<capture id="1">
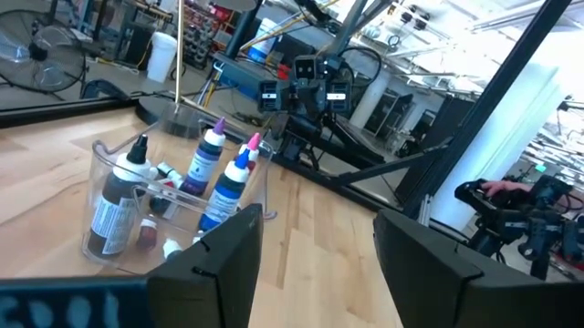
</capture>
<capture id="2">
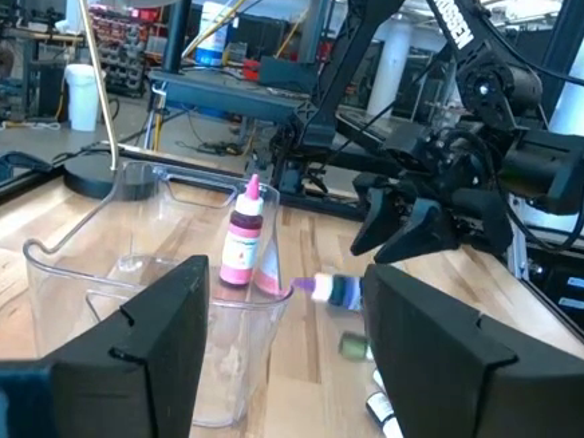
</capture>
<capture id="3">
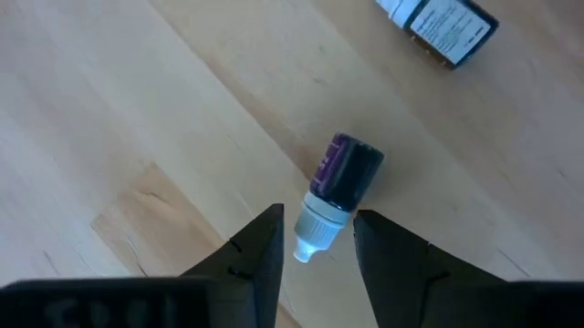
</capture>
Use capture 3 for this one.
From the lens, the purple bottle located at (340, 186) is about 0.11 m away.
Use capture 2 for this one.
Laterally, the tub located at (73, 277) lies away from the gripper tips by 0.11 m to the left.
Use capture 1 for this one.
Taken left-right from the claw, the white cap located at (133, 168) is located 0.15 m to the left.
